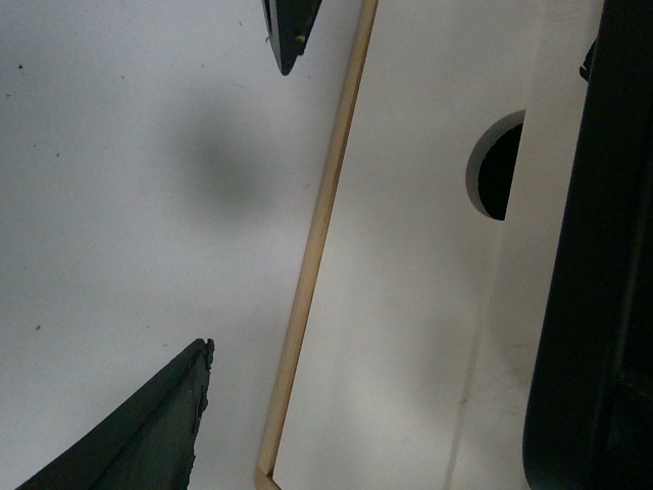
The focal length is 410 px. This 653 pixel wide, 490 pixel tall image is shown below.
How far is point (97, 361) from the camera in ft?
0.572

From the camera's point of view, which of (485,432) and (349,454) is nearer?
(485,432)

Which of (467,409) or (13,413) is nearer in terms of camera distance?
(467,409)

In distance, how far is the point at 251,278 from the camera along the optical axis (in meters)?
0.214

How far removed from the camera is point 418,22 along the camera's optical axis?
7.64 inches

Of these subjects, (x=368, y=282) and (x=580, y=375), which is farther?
(x=368, y=282)

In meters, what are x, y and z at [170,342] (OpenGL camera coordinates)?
(-0.074, -0.044, -0.192)

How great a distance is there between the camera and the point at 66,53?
157mm

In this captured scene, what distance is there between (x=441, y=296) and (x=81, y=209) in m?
0.148

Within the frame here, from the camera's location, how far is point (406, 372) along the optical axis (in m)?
0.157

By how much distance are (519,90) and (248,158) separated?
126 mm

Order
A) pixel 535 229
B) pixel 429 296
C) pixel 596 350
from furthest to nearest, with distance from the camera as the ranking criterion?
pixel 429 296 > pixel 535 229 > pixel 596 350

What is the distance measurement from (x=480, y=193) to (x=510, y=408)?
0.248 ft

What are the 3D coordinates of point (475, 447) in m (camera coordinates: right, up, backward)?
(0.047, -0.063, -0.128)

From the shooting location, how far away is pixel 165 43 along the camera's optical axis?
178 millimetres

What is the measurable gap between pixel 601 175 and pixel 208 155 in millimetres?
161

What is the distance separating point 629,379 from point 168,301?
0.174 meters

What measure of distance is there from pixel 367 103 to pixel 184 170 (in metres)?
0.101

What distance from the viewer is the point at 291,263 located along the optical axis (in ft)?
0.746

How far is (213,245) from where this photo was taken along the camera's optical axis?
20.0 cm

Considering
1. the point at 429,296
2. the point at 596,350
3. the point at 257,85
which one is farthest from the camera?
the point at 257,85

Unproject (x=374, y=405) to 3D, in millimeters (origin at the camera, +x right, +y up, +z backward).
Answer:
(20, -64, -167)

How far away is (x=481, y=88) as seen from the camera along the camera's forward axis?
0.515ft
